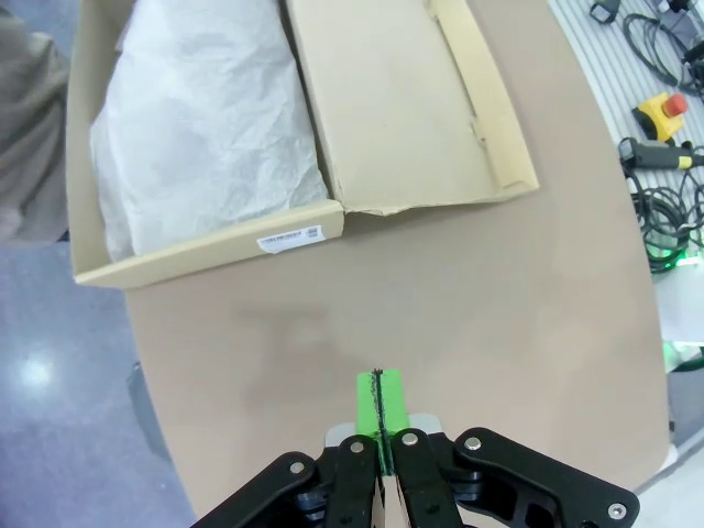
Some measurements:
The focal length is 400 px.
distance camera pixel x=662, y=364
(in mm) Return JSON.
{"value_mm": 405}
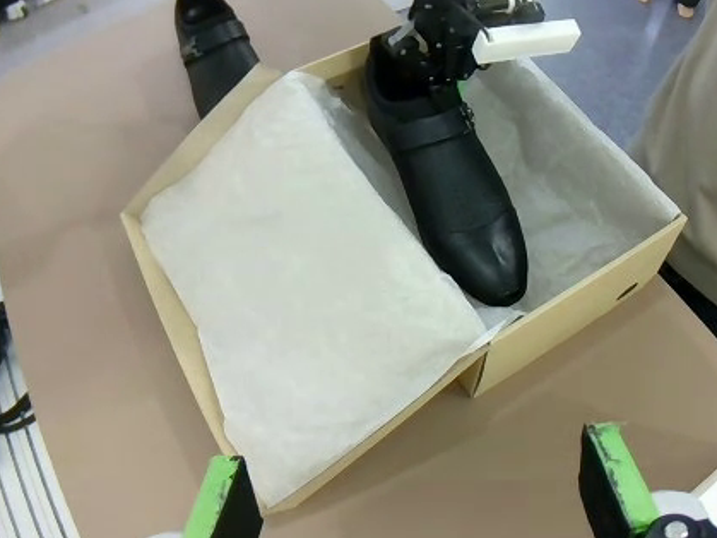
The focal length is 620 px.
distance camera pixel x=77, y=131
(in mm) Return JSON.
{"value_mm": 780}
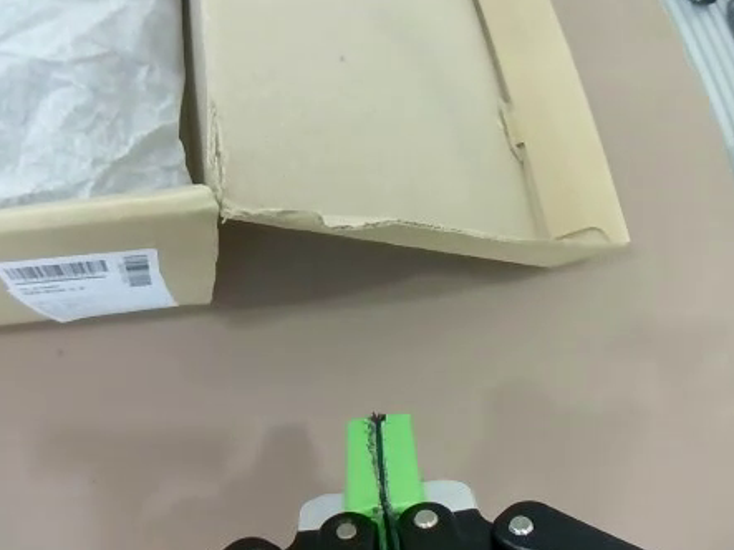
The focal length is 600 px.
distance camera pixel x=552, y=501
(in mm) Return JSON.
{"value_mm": 276}
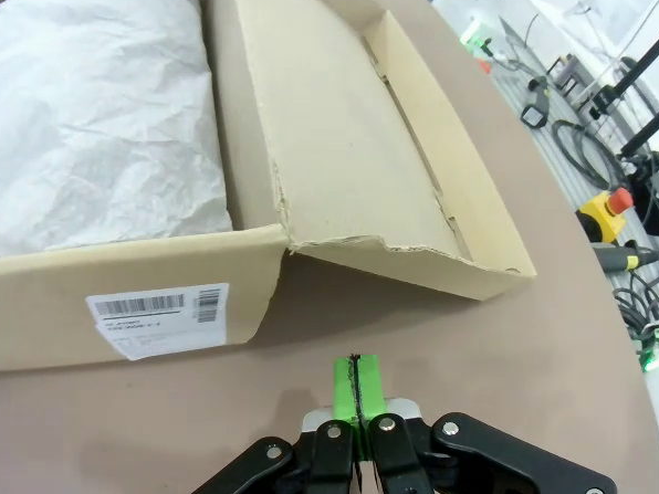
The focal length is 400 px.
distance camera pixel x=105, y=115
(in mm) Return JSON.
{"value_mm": 158}
